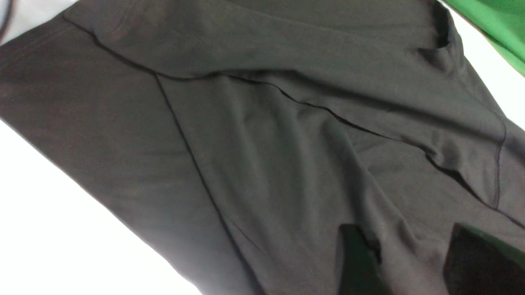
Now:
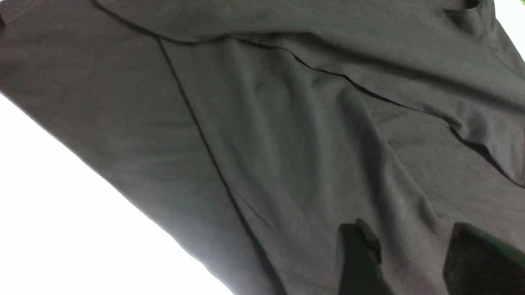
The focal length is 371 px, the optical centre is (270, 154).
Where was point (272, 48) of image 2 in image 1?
[260, 84]
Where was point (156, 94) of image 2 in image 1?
[152, 125]
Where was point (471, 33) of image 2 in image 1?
[443, 70]
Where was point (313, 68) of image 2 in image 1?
[298, 101]
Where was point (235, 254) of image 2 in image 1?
[226, 275]
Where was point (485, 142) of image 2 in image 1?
[458, 169]
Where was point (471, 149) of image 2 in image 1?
[446, 175]
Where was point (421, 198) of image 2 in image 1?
[400, 221]
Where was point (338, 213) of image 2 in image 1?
[323, 235]
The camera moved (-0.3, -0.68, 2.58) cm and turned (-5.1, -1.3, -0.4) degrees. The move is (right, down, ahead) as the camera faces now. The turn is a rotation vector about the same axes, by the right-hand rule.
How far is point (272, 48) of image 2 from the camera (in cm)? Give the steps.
Same point in image 1: (260, 84)
Lens distortion: small
With the camera's turn undone = (260, 84) rotated by (5.1, 1.3, 0.4) degrees = (269, 49)
Shift in x = 269 - 272 = -3 px, too small to triangulate
Depth by eye ≈ 39.5 cm
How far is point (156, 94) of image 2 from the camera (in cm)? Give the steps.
Same point in image 1: (152, 125)
Lens distortion: small
With the camera's turn undone = (152, 125) rotated by (5.1, 1.3, 0.4) degrees = (160, 91)
Shift in x = 160 - 156 = 4 px, too small to triangulate
Depth by eye ≈ 35.8 cm
